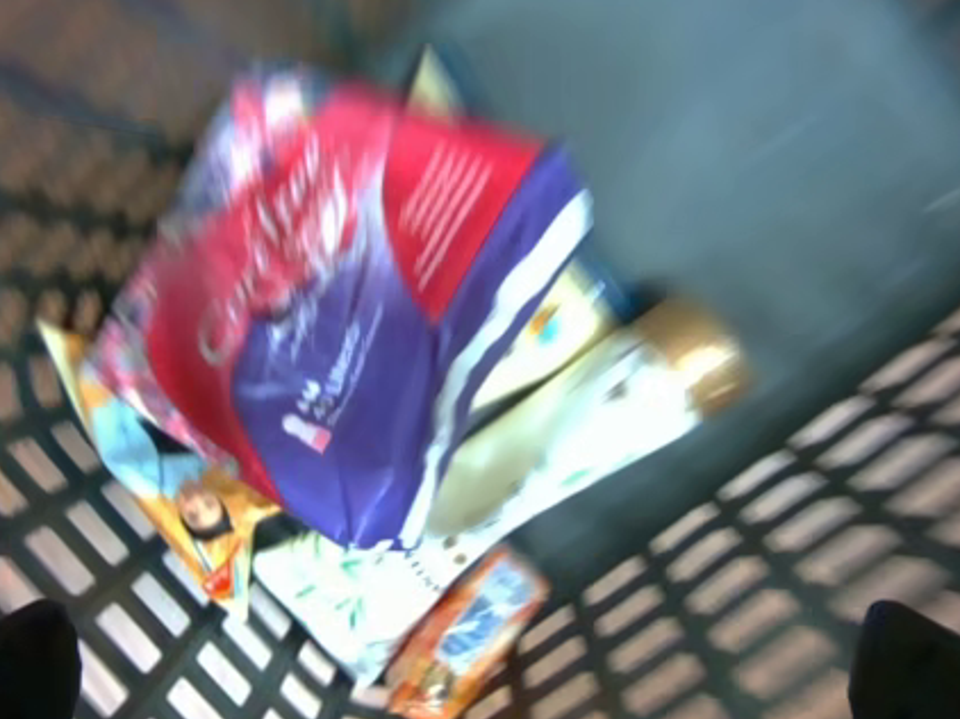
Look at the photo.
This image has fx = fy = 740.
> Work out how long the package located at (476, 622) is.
~0.074m
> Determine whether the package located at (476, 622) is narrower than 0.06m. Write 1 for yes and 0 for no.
1
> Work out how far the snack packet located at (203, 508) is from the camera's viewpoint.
~0.266m
